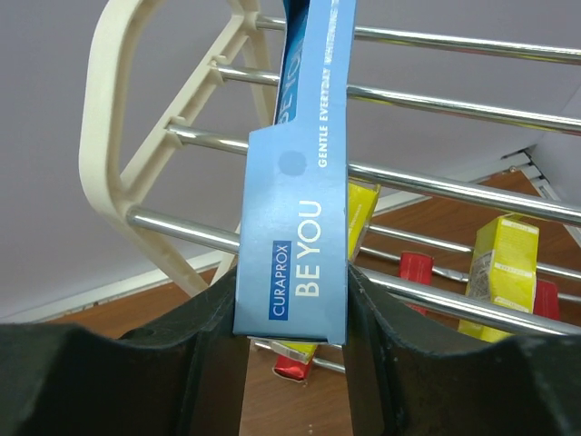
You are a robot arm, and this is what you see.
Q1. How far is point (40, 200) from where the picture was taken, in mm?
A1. About 389 mm from the camera.

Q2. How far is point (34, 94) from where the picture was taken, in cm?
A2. I'd say 29.3 cm.

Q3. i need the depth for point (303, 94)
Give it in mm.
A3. Somewhere near 140 mm.

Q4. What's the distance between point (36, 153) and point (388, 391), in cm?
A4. approx 39.5 cm

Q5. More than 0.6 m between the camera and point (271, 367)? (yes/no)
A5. no

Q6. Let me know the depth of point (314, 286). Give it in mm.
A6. The depth is 113 mm.

